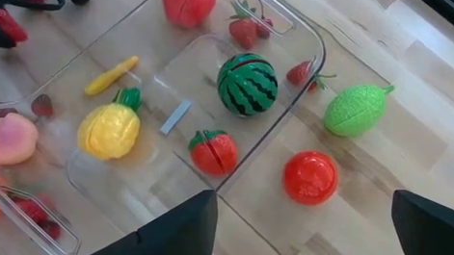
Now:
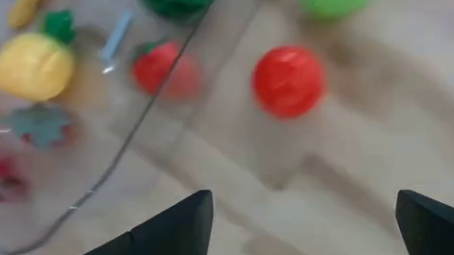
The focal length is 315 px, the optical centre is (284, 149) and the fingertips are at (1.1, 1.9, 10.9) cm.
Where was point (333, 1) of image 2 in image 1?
[349, 126]
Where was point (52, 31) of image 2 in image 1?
[127, 103]
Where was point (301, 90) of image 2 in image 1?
[320, 186]
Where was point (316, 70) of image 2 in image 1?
[332, 173]
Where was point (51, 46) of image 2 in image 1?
[129, 115]
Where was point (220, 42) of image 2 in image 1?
[258, 138]
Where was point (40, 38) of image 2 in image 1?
[121, 107]
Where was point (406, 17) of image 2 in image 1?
[393, 145]
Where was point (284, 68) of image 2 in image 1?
[310, 168]
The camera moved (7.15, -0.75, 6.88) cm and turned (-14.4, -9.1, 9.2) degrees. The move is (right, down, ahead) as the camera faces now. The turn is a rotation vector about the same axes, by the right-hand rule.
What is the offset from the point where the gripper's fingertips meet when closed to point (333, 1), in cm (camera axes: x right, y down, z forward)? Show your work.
Match in image 1: (349, 126)
Lens distortion: small
With the camera's turn undone = (349, 126) rotated by (14.4, 9.1, -9.2) degrees = (397, 24)
Parallax in x = 397 - 333 = 64 px
Pixels from centre = 397 - 284 = 113 px
Depth = (focal length * move right - pixels from centre * move ahead) / parallax = (315 * 7.15 - 113 * 6.88) / 64 = (2252.25 - 777.44) / 64 = 1474.81 / 64 = 23.0 cm
Right of the camera = (x - centre x) * depth / focal length = (333 - 284) * 23.0 / 315 = 3.6 cm
Down from the camera = (y - centre y) * depth / focal length = (1 - 149) * 23.0 / 315 = -10.8 cm
From the fingertips = (right, down, depth) - fingertips = (3.6, -10.8, 23.0) - (1.1, 1.9, 10.9) = (2.5, -12.7, 12.1) cm
Would the fingertips close on that exact spot? no
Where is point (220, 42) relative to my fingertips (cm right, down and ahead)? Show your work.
Match in image 1: (258, 138)
Lens distortion: small
With the camera's turn undone = (258, 138) rotated by (14.4, 9.1, -9.2) degrees = (300, 57)
Parallax in x = 300 - 220 = 80 px
Pixels from centre = 300 - 284 = 16 px
Depth = (focal length * move right - pixels from centre * move ahead) / parallax = (315 * 7.15 - 16 * 6.88) / 80 = (2252.25 - 110.08) / 80 = 2142.17 / 80 = 26.8 cm
Right of the camera = (x - centre x) * depth / focal length = (220 - 284) * 26.8 / 315 = -5.4 cm
Down from the camera = (y - centre y) * depth / focal length = (42 - 149) * 26.8 / 315 = -9.1 cm
From the fingertips = (right, down, depth) - fingertips = (-5.4, -9.1, 26.8) - (1.1, 1.9, 10.9) = (-6.5, -11.0, 15.9) cm
Would the fingertips close on that exact spot? no
